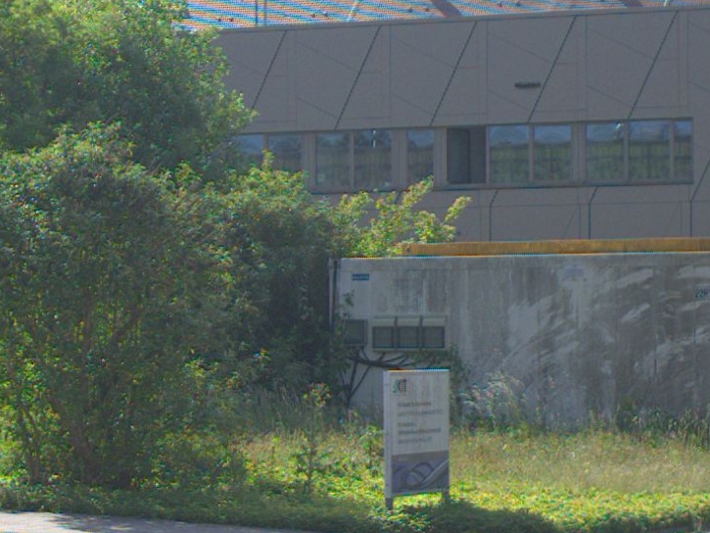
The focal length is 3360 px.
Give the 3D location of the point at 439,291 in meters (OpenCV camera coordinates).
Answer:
(1.05, 0.30, 41.66)

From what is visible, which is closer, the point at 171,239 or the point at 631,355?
the point at 171,239

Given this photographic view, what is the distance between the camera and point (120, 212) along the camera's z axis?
27.3 metres

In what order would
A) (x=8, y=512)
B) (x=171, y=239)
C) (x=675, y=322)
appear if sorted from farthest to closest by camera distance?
(x=675, y=322) > (x=171, y=239) > (x=8, y=512)

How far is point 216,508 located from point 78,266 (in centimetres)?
230

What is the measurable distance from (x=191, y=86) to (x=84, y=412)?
1782 cm

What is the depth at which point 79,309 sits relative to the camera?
90.5ft

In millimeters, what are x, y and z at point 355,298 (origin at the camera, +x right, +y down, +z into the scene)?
(16, 400, 42227)

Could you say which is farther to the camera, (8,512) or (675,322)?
(675,322)

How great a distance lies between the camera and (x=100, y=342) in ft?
91.7

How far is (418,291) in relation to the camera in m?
41.8

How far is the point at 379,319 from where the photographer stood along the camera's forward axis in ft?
137

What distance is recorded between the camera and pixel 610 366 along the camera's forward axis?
40.7 m

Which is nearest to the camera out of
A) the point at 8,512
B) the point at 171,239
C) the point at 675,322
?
the point at 8,512

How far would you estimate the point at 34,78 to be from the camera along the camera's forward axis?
4364 centimetres

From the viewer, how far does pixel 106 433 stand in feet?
92.3

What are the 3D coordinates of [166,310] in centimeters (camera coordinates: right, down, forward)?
(-159, 37, 2832)

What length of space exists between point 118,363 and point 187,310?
0.73 m

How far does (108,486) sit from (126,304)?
5.81 feet

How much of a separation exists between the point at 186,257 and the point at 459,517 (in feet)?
11.8

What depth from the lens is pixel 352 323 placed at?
44.3m

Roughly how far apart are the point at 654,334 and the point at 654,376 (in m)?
0.51
